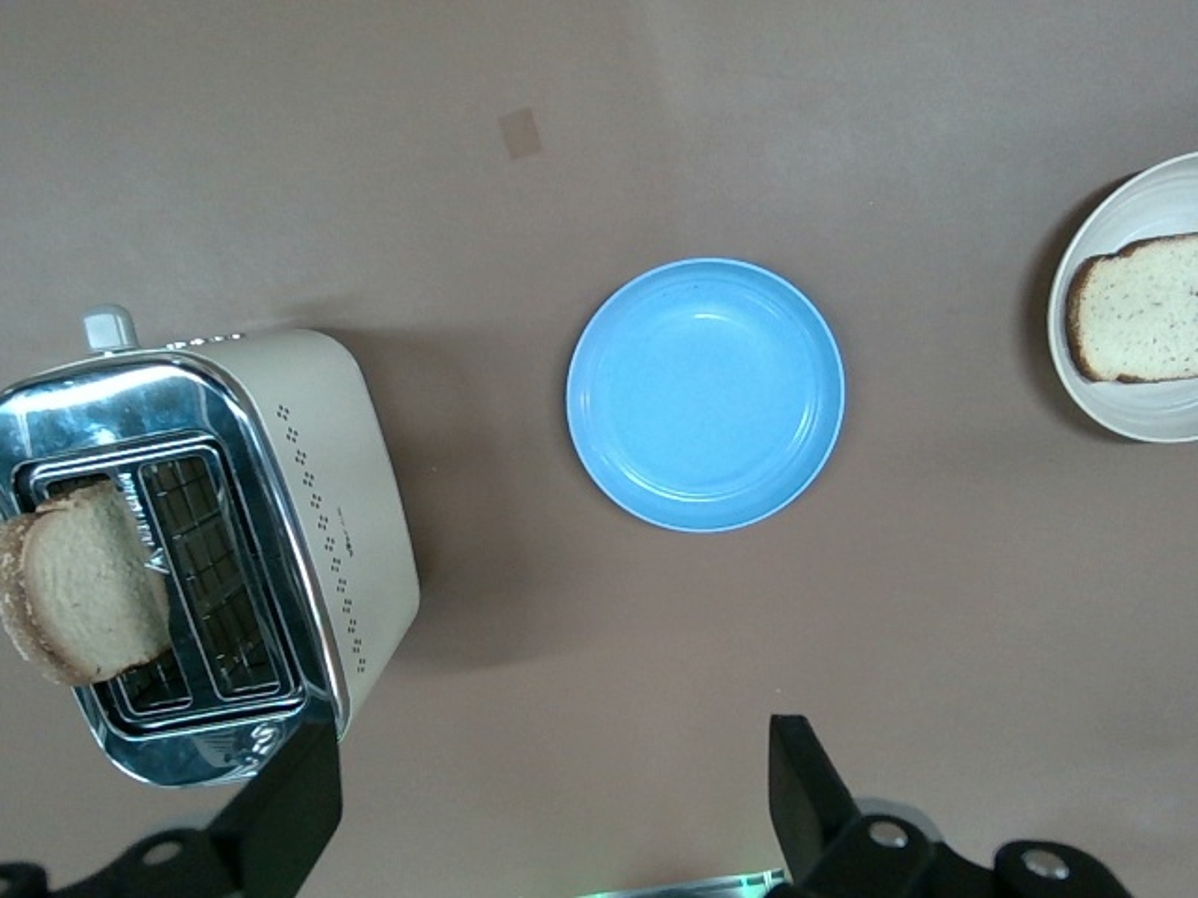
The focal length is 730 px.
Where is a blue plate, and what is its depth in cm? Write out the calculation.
Pixel: (704, 388)
Opposite edges: (568, 394), (843, 394)
Span in the image = 843 - 568 = 275 px
Actual span: about 19.9 cm
Depth = focal length * actual span / span in the image = 730 * 19.9 / 275 = 52.8 cm
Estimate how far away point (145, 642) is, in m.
0.399
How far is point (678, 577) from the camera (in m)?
0.580
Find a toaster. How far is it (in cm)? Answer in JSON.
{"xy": [244, 449], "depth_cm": 37.2}
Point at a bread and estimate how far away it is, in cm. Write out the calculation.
Pixel: (81, 599)
Opposite edges: (39, 507), (115, 674)
Span in the image = sqrt((115 - 39)^2 + (674 - 507)^2) = 183 px
Actual span: about 9.5 cm
Depth = focal length * actual span / span in the image = 730 * 9.5 / 183 = 37.9 cm
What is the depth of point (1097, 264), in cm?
50.2
